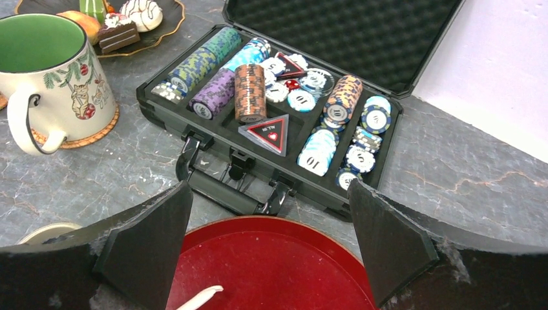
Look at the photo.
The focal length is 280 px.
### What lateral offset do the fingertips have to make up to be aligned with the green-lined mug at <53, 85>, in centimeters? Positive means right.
-22.3

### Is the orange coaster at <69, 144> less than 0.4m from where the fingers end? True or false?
true

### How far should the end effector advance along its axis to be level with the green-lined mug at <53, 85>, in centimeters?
15.4

